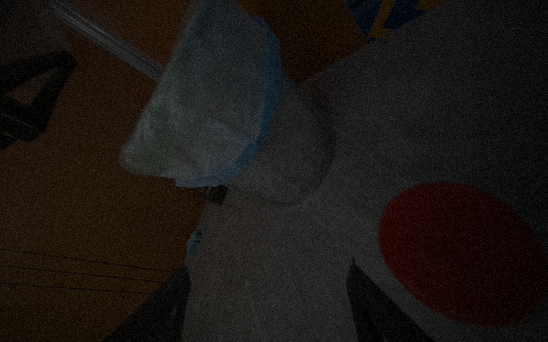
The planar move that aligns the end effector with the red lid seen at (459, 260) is 9.6 cm right and 0.5 cm up.
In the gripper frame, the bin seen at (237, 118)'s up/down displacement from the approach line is 3.4 cm up.
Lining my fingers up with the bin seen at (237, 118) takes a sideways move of 3.8 cm left.
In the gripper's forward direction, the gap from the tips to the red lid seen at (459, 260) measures 0.5 cm.
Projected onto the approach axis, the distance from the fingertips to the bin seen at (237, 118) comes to 16.6 cm.
